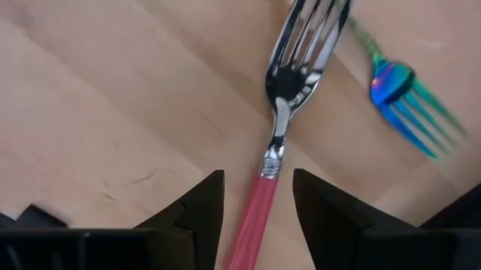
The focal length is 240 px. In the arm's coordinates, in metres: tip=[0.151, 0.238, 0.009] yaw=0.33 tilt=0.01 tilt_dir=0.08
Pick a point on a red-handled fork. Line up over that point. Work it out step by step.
Red-handled fork: at (277, 112)
Spot straight below the gripper: (259, 159)
Gap right in the picture ≈ 0.008 m
Gap up in the picture ≈ 0.025 m
Picture right, in the arm's axes = (cos(yaw), sin(yaw)) = (cos(0.33), sin(0.33)) = (0.946, 0.324)
Picture up, in the arm's axes = (-sin(yaw), cos(yaw)) = (-0.324, 0.946)
Move = gap right × picture right + gap up × picture up = 0.008 × (0.946, 0.324) + 0.025 × (-0.324, 0.946) = (-0.001, 0.026) m
Goal = tip + move = (0.151, 0.238) + (-0.001, 0.026) = (0.150, 0.264) m
Length of the move = √((-0.001)² + 0.026²) = 0.026 m
Lined up before moving (within 0.02 m)? 0.026 ≥ 0.02, so no
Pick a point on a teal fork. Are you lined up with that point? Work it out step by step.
Teal fork: at (402, 93)
Spot straight below the gripper: (259, 159)
Gap right in the picture ≈ 0.068 m
Gap up in the picture ≈ 0.034 m
Picture right, in the arm's axes = (cos(yaw), sin(yaw)) = (cos(0.33), sin(0.33)) = (0.946, 0.324)
Picture up, in the arm's axes = (-sin(yaw), cos(yaw)) = (-0.324, 0.946)
Move = gap right × picture right + gap up × picture up = 0.068 × (0.946, 0.324) + 0.034 × (-0.324, 0.946) = (0.053, 0.054) m
Goal = tip + move = (0.151, 0.238) + (0.053, 0.054) = (0.204, 0.292) m
Length of the move = √(0.053² + 0.054²) = 0.076 m
Lined up (within 0.02 m)? 0.076 ≥ 0.02, so no
